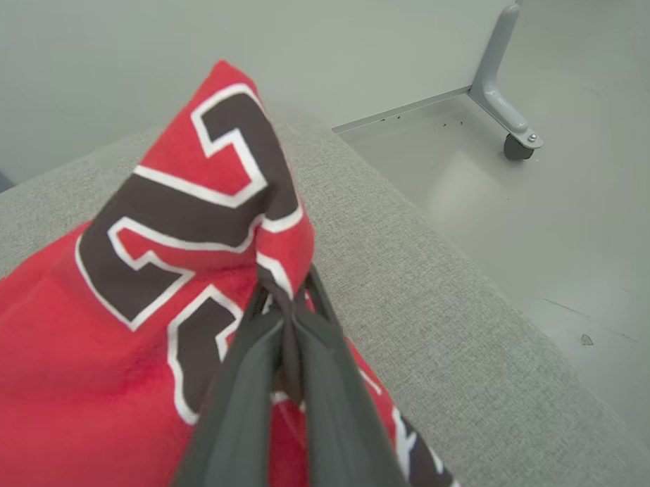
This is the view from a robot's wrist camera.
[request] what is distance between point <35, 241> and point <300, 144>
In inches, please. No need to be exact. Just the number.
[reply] 9
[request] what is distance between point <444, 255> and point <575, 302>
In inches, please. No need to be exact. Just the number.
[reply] 18
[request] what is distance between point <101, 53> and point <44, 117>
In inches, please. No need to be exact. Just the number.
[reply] 5
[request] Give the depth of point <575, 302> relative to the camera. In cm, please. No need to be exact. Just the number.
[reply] 58
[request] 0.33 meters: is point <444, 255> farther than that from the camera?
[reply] no
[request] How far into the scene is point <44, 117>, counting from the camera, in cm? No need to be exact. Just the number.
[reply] 45
